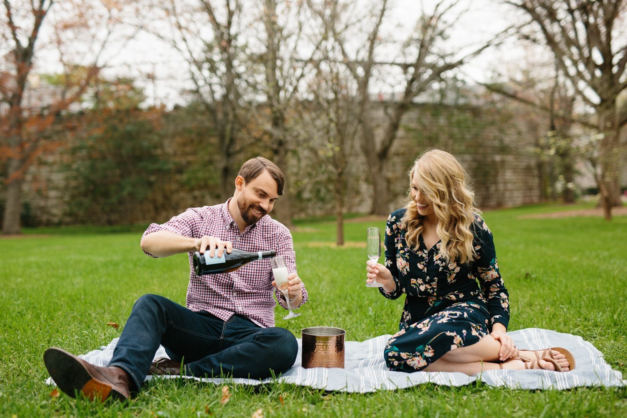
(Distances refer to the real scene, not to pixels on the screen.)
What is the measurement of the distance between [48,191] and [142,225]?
408cm

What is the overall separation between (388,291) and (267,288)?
0.81m

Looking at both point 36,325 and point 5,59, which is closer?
point 36,325

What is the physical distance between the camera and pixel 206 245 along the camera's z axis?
255 cm

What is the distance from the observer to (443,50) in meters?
13.9

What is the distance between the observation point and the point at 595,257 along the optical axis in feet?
24.5

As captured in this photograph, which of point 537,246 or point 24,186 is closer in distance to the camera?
point 537,246

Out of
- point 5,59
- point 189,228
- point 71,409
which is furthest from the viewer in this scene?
point 5,59

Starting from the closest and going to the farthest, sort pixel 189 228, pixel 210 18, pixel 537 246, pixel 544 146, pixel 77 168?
pixel 189 228, pixel 537 246, pixel 210 18, pixel 77 168, pixel 544 146

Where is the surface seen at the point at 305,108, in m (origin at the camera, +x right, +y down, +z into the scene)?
(-0.19, -2.29, 10.92)

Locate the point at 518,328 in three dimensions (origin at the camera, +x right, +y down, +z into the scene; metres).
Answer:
(1.72, 1.01, 4.03)

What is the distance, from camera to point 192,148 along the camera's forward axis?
2042 centimetres

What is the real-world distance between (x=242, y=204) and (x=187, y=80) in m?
14.1

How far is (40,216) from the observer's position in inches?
792

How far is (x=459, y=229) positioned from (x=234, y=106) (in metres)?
11.2

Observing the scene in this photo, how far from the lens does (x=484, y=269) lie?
3.11 metres

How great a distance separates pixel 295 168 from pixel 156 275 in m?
14.0

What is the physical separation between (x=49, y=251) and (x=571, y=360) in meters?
11.3

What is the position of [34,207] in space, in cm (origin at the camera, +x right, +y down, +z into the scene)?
(-1165, -6, 2008)

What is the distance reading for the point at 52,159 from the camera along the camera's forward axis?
64.5 feet

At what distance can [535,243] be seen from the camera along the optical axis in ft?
32.3

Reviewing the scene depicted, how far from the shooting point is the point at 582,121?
15.4 metres

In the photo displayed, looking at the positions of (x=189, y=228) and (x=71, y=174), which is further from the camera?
(x=71, y=174)
